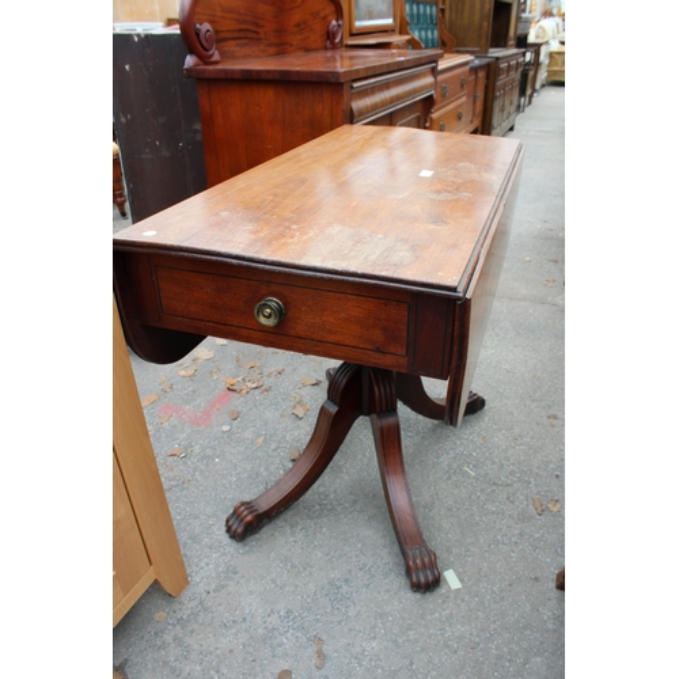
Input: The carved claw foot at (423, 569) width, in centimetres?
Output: 5.8 centimetres
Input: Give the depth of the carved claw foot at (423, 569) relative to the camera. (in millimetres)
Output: 1522 millimetres
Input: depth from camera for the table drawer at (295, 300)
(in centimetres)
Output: 114.2 centimetres
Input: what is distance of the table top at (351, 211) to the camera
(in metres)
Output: 1.251 metres
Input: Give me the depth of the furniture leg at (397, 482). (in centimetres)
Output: 164.8 centimetres
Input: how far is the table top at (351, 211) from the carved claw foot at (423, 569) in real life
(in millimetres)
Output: 693 millimetres
